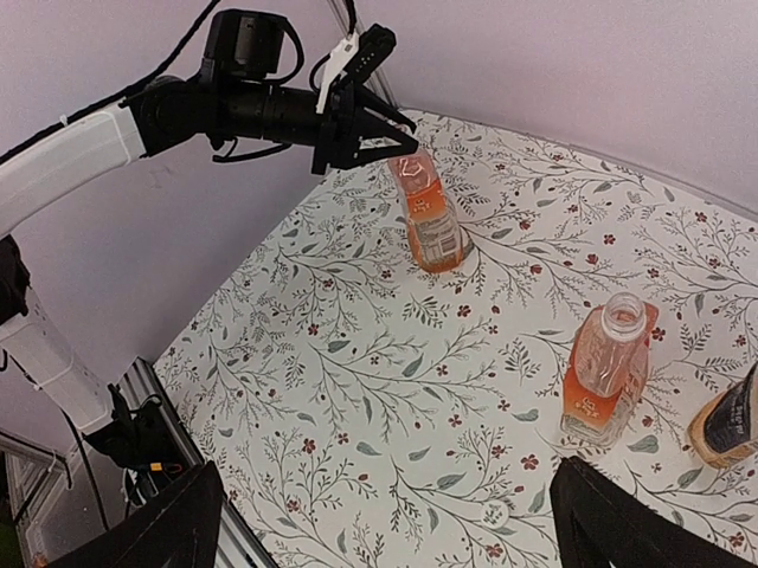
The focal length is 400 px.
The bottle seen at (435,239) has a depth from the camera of 0.455 metres.
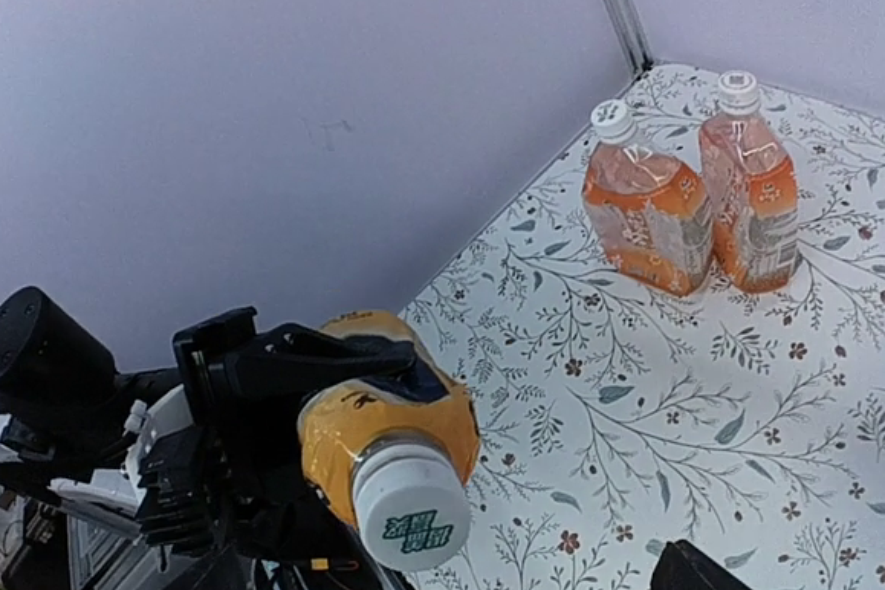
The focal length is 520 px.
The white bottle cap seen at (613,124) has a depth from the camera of 0.339 metres.
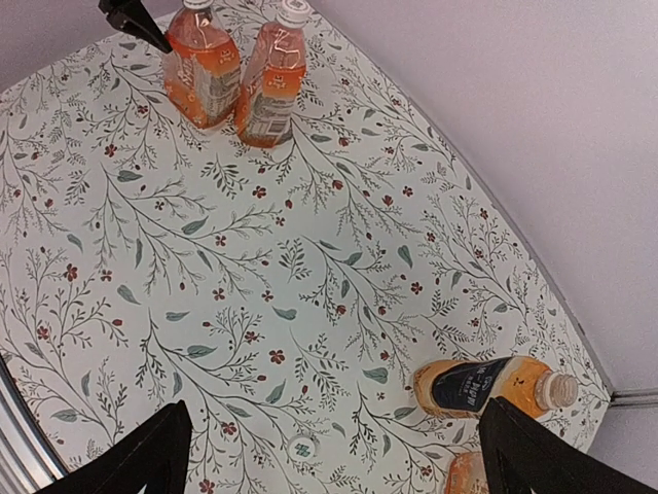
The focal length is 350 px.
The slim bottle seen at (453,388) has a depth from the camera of 0.326 metres.
